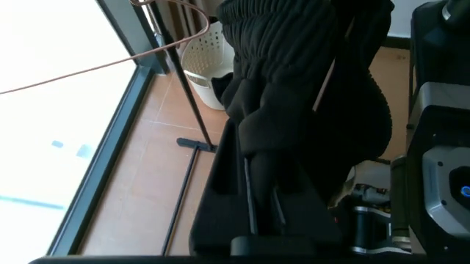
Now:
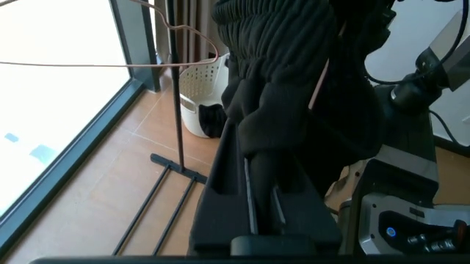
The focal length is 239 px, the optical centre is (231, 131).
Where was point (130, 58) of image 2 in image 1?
[130, 46]
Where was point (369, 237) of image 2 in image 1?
[438, 203]
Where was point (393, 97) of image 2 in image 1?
[447, 17]
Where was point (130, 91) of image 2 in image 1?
[140, 79]
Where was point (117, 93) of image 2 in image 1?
[128, 85]
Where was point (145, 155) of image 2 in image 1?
[171, 141]
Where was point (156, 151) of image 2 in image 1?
[181, 134]
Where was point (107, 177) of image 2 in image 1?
[141, 169]
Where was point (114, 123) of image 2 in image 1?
[134, 116]
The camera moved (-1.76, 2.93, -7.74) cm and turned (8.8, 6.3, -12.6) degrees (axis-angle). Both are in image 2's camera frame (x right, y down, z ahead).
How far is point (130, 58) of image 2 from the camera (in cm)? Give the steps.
In image 1: (130, 46)
Lens distortion: small
With the camera's turn undone = (130, 46) rotated by (-8.8, -6.3, 12.6) degrees = (121, 60)
Parallax in x = 121 − 130 = -9 px, too small to triangulate
Depth ≈ 152.3 cm
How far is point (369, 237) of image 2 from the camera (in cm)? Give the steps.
In image 1: (438, 203)
Lens distortion: small
With the camera's turn undone = (438, 203) rotated by (-8.8, -6.3, 12.6) degrees = (385, 279)
Parallax in y = 279 − 237 = 42 px
Pixels from centre = 279 − 131 = 148 px
Depth = (focal length × move down − pixels from centre × move ahead) ÷ parallax = (239 × 2.93 − 148 × (-7.74)) ÷ 42 = (700.27 − (-1145.52)) ÷ 42 = 1845.79 ÷ 42 = 43.9 cm
